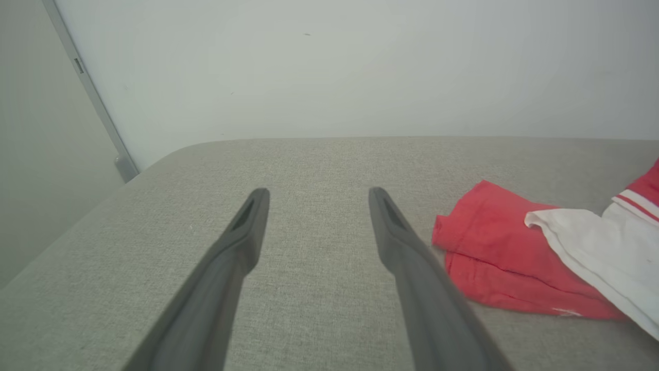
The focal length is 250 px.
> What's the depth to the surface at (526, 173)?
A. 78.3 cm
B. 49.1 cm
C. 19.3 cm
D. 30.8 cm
D. 30.8 cm
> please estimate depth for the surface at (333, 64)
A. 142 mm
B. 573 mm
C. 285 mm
B. 573 mm
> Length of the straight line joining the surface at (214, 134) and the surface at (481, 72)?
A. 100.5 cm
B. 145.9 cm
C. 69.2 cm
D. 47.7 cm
C. 69.2 cm
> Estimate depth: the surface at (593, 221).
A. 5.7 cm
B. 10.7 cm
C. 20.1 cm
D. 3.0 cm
C. 20.1 cm
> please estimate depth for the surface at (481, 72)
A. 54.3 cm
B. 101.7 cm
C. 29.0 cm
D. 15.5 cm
A. 54.3 cm
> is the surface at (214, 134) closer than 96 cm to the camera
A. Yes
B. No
A. Yes
